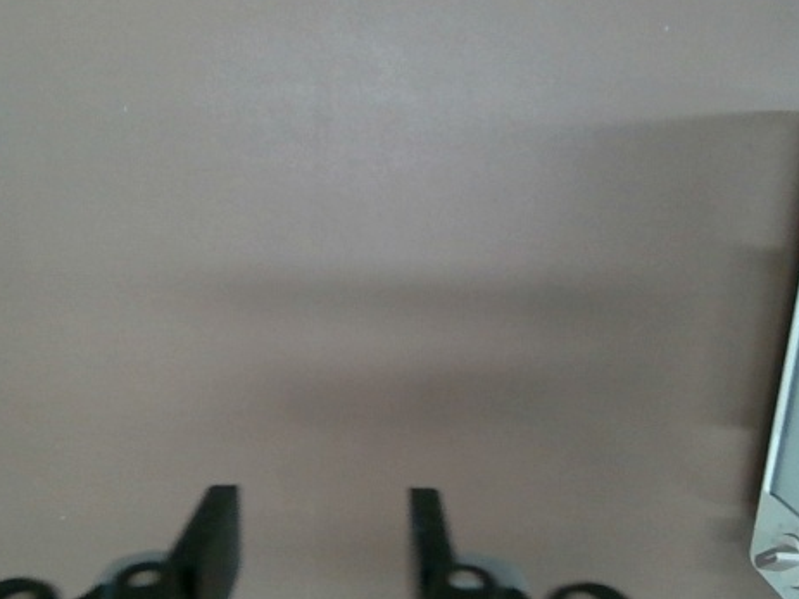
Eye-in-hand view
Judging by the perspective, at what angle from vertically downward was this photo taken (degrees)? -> 10
